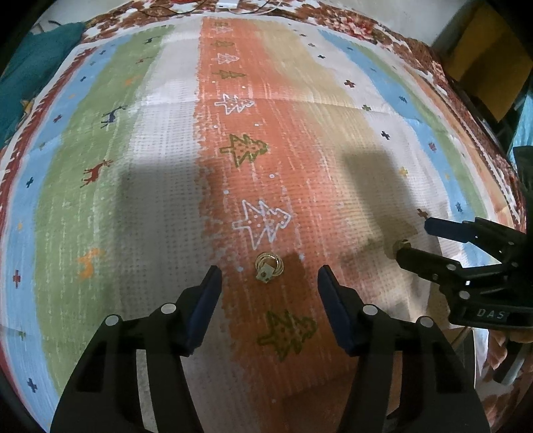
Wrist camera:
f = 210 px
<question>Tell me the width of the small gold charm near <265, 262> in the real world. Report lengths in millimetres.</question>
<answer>19</answer>
